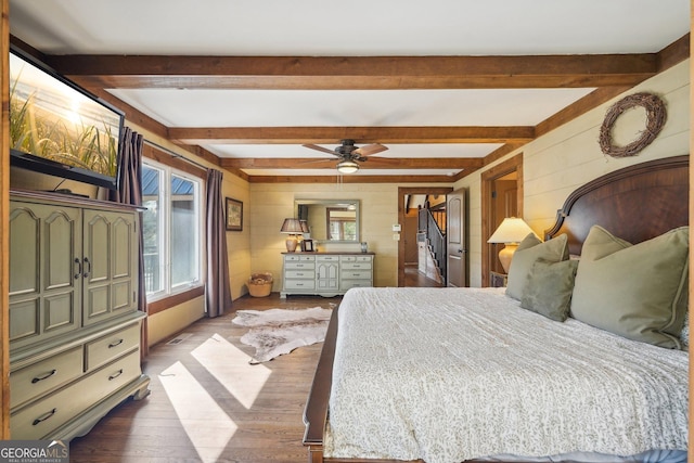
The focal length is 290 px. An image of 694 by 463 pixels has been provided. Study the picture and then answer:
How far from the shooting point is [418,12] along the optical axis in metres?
1.59

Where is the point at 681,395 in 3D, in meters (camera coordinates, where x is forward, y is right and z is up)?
(1.04, 1.19, -0.58)

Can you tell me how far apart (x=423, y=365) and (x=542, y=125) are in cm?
316

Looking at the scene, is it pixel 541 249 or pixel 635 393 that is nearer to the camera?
pixel 635 393

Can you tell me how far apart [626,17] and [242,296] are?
18.9 ft

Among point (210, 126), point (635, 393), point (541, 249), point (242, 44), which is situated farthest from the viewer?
point (210, 126)

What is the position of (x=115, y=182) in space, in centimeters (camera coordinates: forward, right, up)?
(217, -173, 36)

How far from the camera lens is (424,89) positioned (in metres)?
2.23

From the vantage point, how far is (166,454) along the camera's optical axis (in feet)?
5.21

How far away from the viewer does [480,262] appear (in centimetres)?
457

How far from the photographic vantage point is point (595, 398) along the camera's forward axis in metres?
1.03

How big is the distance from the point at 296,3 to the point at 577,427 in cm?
224

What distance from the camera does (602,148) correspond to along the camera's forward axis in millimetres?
2330

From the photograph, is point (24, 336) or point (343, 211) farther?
point (343, 211)

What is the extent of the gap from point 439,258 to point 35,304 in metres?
7.25

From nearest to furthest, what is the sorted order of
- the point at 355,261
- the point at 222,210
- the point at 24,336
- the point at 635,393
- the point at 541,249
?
the point at 635,393
the point at 24,336
the point at 541,249
the point at 222,210
the point at 355,261

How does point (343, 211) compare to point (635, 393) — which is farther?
point (343, 211)

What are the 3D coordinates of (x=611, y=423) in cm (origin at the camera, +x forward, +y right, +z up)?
(103, 94, -68)

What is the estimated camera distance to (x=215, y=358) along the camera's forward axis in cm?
277

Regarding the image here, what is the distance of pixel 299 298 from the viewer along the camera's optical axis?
17.9ft

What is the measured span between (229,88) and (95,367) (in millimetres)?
2028

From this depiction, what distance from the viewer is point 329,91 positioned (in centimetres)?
246

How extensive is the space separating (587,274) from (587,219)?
1.04 meters
